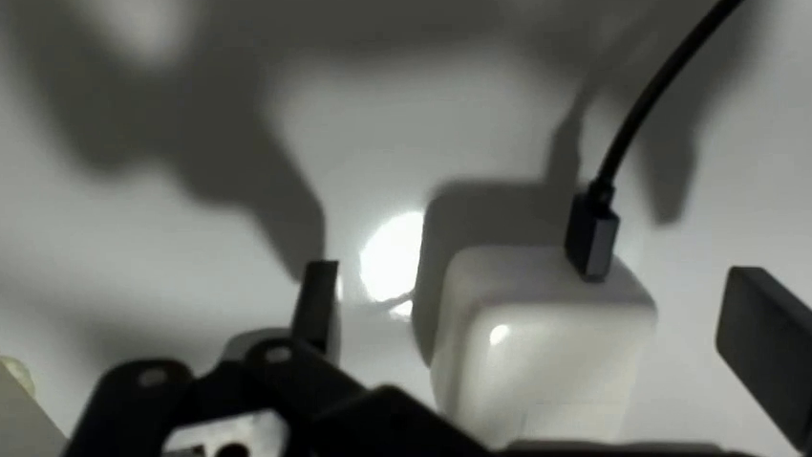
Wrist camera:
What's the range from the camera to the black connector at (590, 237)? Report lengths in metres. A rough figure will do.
~0.15 metres

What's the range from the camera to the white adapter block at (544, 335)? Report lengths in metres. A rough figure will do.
~0.15 metres

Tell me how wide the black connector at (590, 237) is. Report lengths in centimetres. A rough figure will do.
~1 centimetre

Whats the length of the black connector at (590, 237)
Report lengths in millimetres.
~20 millimetres

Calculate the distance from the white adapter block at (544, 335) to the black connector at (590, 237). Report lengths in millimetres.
~24 millimetres

